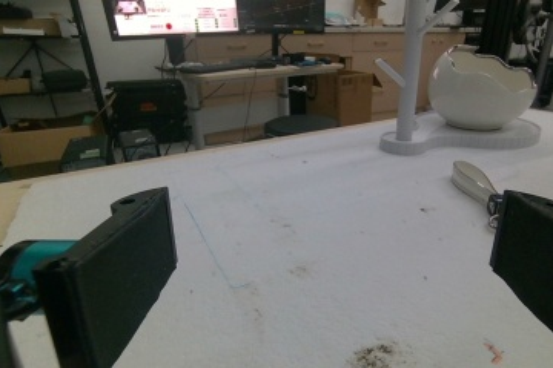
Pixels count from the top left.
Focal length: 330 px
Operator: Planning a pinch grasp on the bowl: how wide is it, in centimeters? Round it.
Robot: roughly 13 cm
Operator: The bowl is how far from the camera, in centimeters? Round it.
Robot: roughly 41 cm
